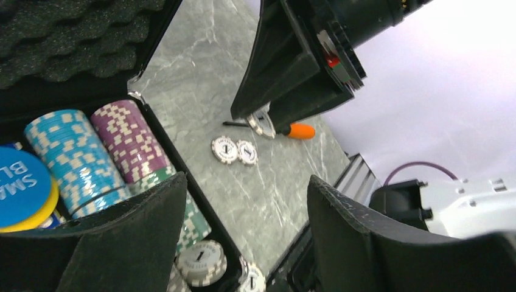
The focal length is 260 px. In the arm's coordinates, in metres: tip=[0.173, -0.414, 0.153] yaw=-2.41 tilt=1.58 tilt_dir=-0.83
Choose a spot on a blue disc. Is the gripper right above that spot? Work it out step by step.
Blue disc: pixel (25, 184)
Spot straight below the gripper: (146, 241)
Offset right in the picture ≈ -0.095 m
Offset up in the picture ≈ 0.002 m
Picture right, in the arm's axes = (cos(yaw), sin(yaw)) = (cos(-2.41), sin(-2.41)) = (-0.744, -0.668)
Picture up, in the arm's axes = (-sin(yaw), cos(yaw)) = (0.668, -0.744)
Move = offset right * picture right + offset up * picture up = -0.095 * (-0.744, -0.668) + 0.002 * (0.668, -0.744) = (0.072, 0.062) m
Target = tip + move = (0.173, -0.414) + (0.072, 0.062) = (0.245, -0.352) m
Distance to move = sqrt(0.072^2 + 0.062^2) = 0.095 m
Lined up (within 0.02 m)? 0.095 >= 0.02, so no
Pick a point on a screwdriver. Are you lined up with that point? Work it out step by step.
Screwdriver: pixel (298, 131)
Spot straight below the gripper: (146, 241)
Offset right in the picture ≈ 0.186 m
Offset up in the picture ≈ 0.224 m
Picture right, in the arm's axes = (cos(yaw), sin(yaw)) = (cos(-2.41), sin(-2.41)) = (-0.744, -0.668)
Picture up, in the arm's axes = (-sin(yaw), cos(yaw)) = (0.668, -0.744)
Move = offset right * picture right + offset up * picture up = 0.186 * (-0.744, -0.668) + 0.224 * (0.668, -0.744) = (0.011, -0.291) m
Target = tip + move = (0.173, -0.414) + (0.011, -0.291) = (0.184, -0.705) m
Distance to move = sqrt(0.011^2 + (-0.291)^2) = 0.291 m
Lined up (within 0.02 m)? 0.291 >= 0.02, so no
